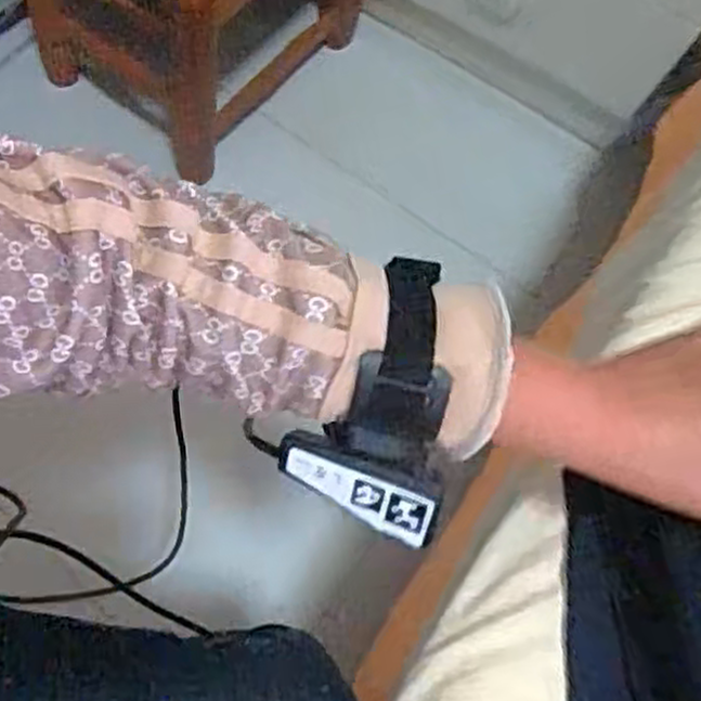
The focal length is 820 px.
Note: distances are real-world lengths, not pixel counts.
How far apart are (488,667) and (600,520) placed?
0.092m

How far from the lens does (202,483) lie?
885 millimetres

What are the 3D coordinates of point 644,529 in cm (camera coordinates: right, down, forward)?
(13.8, 8.1, 46.9)

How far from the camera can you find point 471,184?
130.3cm

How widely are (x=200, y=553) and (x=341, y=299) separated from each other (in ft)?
1.985

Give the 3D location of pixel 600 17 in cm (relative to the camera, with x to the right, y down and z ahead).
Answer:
(30.9, -42.2, 104.6)

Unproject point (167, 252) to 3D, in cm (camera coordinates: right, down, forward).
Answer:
(-6.8, -3.6, 29.5)

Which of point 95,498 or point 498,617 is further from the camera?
point 95,498

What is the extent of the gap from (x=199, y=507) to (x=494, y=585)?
1.534ft

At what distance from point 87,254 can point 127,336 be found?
44 millimetres

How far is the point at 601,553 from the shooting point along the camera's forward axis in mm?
471

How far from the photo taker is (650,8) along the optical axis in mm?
1015

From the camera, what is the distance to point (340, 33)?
1.146 m

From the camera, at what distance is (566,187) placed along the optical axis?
123.7cm

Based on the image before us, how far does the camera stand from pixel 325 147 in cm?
131.6

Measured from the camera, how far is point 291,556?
2.861 feet

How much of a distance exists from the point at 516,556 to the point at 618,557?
4.7 centimetres

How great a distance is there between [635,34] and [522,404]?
33.49 inches

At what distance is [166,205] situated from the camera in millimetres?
298
